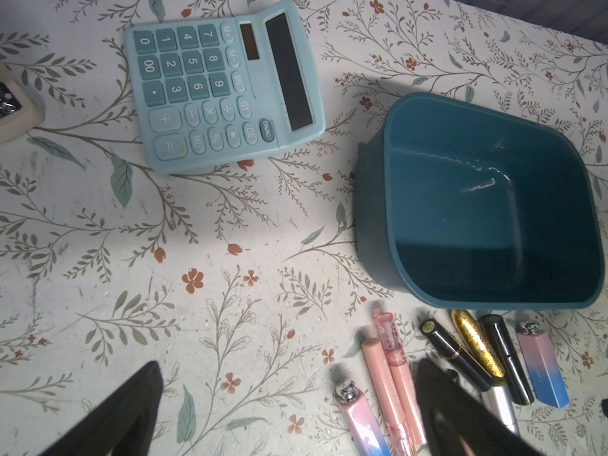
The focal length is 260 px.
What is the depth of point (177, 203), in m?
0.208
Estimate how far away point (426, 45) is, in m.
0.320
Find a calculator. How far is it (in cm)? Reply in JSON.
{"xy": [224, 75], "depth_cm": 21.2}
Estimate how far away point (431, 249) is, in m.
0.265
